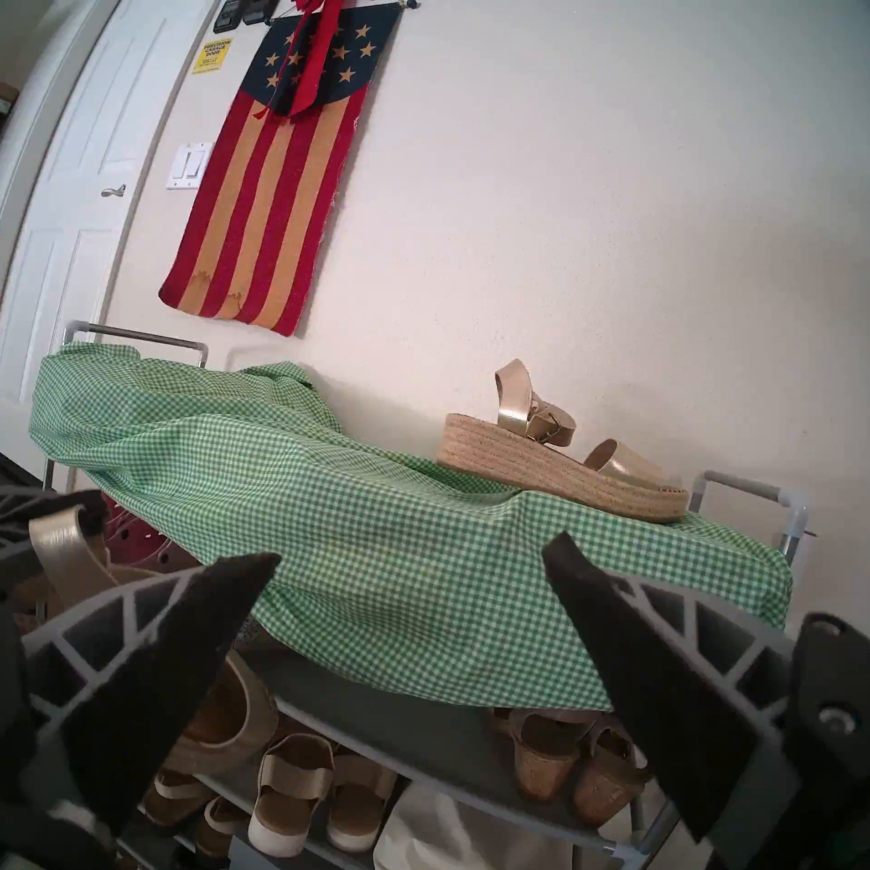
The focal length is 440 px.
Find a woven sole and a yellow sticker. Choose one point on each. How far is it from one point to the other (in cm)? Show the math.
Woven sole: pixel (476, 447), depth ≈ 42.7 cm
Yellow sticker: pixel (213, 51), depth ≈ 91.8 cm
Gap across the image ≈ 111.1 cm
Depth gap = 91.8 - 42.7 = 49.1 cm
Distance = √(gap across the image² + depth gap²) = √(111.1² + 49.1²) = 121.5 cm
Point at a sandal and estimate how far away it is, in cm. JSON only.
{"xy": [294, 780], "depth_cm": 46.6}
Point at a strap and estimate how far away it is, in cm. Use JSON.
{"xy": [351, 768], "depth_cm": 51.9}
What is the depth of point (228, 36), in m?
0.905
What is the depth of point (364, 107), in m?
0.765
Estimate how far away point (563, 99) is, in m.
0.641
